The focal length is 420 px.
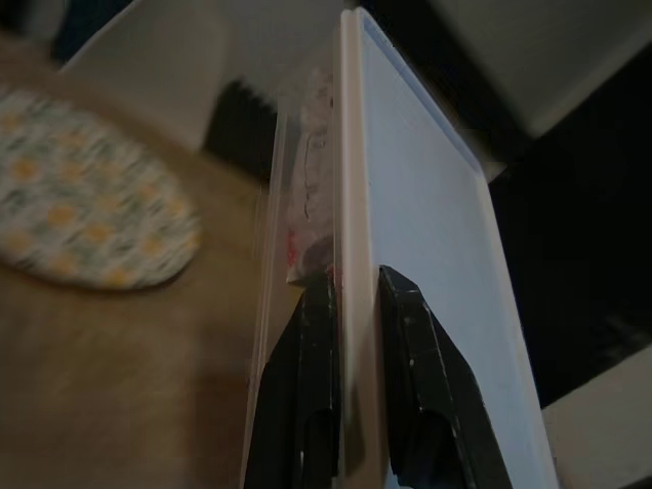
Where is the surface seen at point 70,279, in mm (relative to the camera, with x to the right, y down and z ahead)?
(-139, 19, 227)

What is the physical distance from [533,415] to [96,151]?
0.338 metres

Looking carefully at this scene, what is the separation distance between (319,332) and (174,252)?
242 millimetres

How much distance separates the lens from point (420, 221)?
17.0cm

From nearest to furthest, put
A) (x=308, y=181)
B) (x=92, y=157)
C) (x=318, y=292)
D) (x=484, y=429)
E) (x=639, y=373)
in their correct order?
1. (x=484, y=429)
2. (x=318, y=292)
3. (x=308, y=181)
4. (x=92, y=157)
5. (x=639, y=373)

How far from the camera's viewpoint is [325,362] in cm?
7.4

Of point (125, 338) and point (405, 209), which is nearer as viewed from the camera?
point (405, 209)

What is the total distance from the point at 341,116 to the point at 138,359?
17.3 cm

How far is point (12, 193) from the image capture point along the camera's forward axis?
234 mm

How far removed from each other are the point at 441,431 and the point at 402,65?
7.06 inches

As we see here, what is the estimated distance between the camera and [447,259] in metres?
0.179

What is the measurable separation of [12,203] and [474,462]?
26.4 centimetres

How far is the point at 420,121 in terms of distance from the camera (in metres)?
0.213

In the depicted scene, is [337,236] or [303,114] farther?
[303,114]

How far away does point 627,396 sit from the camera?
802 mm

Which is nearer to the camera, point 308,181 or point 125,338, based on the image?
point 308,181

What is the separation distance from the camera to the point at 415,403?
2.65 inches

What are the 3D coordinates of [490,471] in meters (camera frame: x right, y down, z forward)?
(0.024, 0.034, 0.061)

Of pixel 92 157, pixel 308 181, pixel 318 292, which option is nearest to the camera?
pixel 318 292

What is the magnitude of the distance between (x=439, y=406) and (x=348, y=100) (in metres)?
0.106

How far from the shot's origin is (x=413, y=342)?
0.076 metres

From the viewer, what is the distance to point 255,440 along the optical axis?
2.57 inches

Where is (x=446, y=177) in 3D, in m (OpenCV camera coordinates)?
(0.065, -0.036, 0.222)
